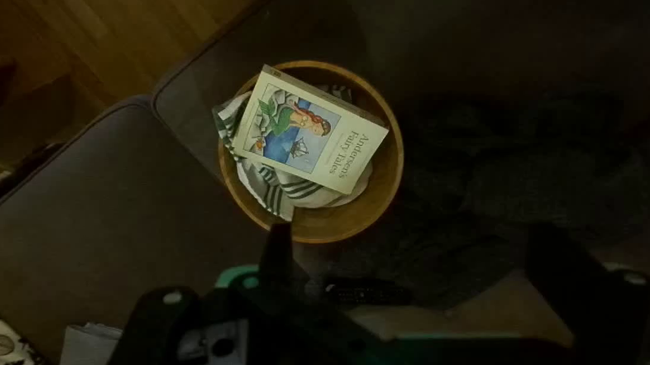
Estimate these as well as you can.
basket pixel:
column 397, row 157
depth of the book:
64 centimeters.
